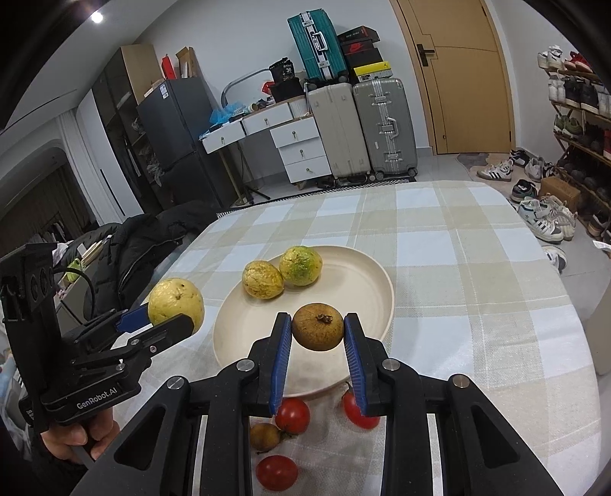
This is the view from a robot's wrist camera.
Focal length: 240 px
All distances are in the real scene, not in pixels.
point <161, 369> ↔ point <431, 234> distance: 42.1 centimetres
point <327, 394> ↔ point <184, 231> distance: 87.5 centimetres
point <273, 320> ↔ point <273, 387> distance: 19.8 centimetres
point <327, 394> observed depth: 18.0 centimetres
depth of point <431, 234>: 30.3 centimetres
